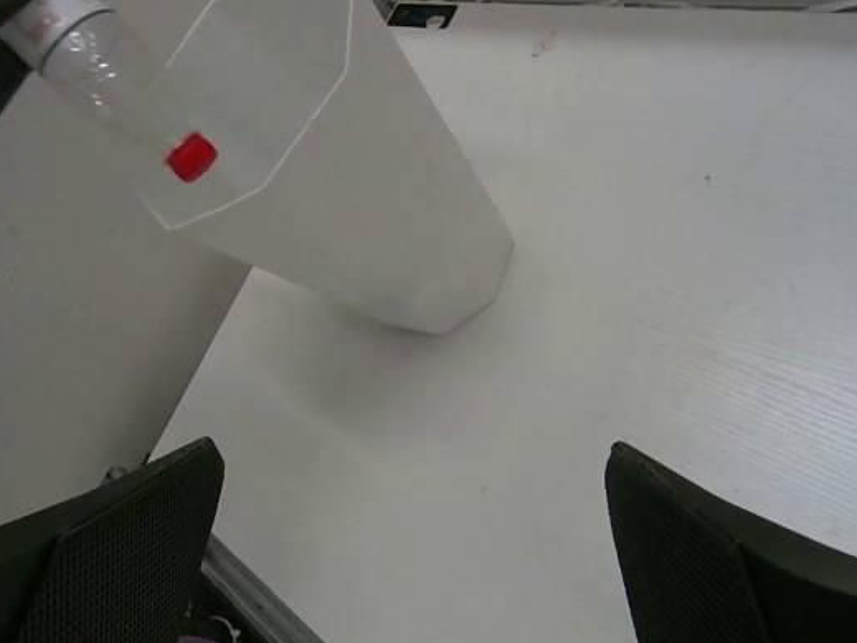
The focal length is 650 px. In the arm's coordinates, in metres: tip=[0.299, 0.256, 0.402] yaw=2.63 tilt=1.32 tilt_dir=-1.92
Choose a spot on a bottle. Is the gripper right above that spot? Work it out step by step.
Bottle: at (66, 32)
Spot straight below the gripper: (715, 581)
Gap right in the image ≈ -0.248 m
Gap up in the image ≈ 0.288 m
Image right, in the arm's axes = (cos(yaw), sin(yaw)) = (cos(2.63), sin(2.63)) = (-0.872, 0.490)
Image up, in the arm's axes = (-sin(yaw), cos(yaw)) = (-0.490, -0.872)
Move = gap right × image right + gap up × image up = -0.248 × (-0.872, 0.490) + 0.288 × (-0.490, -0.872) = (0.075, -0.373) m
Target = tip + move = (0.299, 0.256) + (0.075, -0.373) = (0.374, -0.117) m
Distance to move = √(0.075² + (-0.373)²) = 0.380 m
Lined up (within 0.02 m)? 0.380 ≥ 0.02, so no
